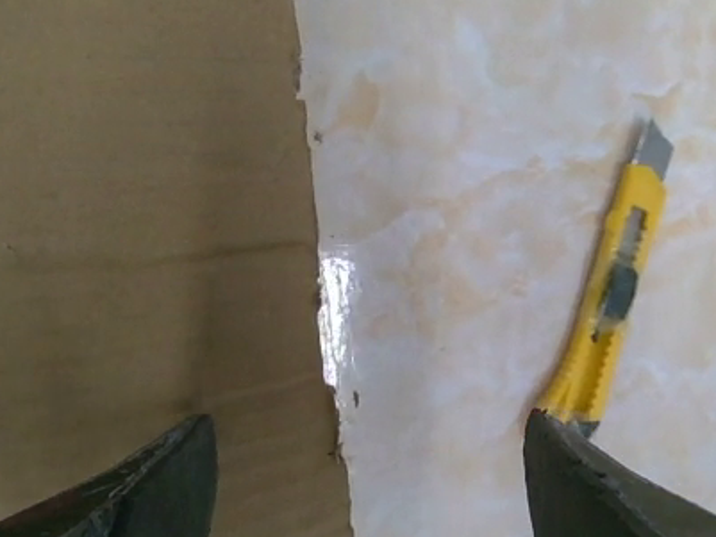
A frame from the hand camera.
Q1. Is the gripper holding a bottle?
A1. No, it isn't.

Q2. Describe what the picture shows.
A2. A yellow utility knife lies on a pale marbled surface beside a sheet of brown cardboard, with two dark gripper fingers at the bottom edge.

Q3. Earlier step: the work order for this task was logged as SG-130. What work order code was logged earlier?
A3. SG-130

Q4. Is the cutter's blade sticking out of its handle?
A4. Yes, a short length of the blade is sticking out.

Q5. Quick one: depth of point 16,13?
A5. About 14.1 centimeters from the camera.

